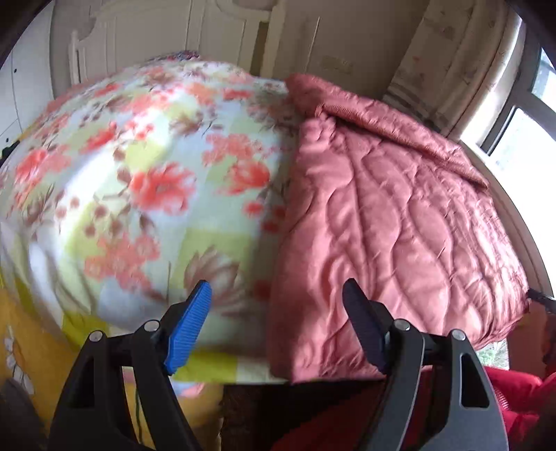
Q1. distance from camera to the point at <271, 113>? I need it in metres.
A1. 0.355 meters

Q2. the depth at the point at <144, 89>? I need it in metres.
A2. 0.272 meters

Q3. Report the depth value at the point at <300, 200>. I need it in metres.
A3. 0.186 meters

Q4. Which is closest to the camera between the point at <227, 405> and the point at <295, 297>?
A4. the point at <295, 297>

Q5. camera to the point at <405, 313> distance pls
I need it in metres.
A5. 0.141 meters

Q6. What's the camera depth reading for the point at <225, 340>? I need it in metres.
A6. 0.135 meters

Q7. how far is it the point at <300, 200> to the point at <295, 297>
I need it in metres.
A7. 0.087 meters

